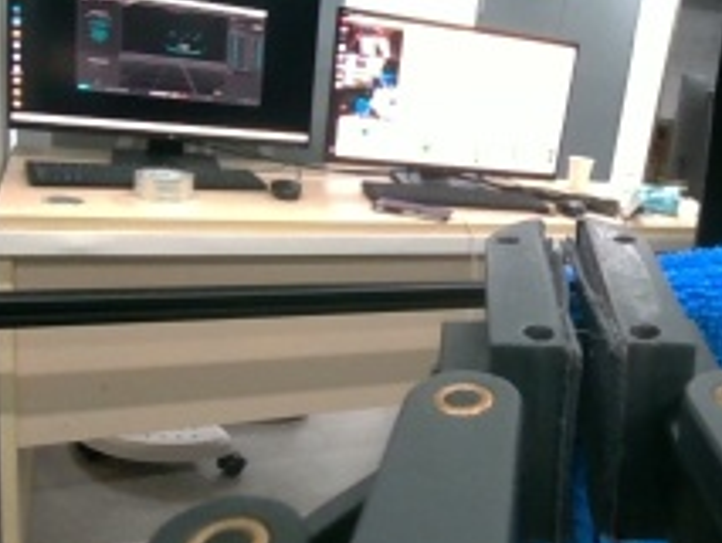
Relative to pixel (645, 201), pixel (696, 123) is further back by forty-nine centimetres.
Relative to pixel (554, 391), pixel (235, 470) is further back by one hundred seventy-nine centimetres.
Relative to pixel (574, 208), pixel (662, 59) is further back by three hundred sixty-four centimetres.
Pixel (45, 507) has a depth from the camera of one hundred seventy-three centimetres.
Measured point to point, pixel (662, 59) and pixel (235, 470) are four hundred eighty-seven centimetres apart.
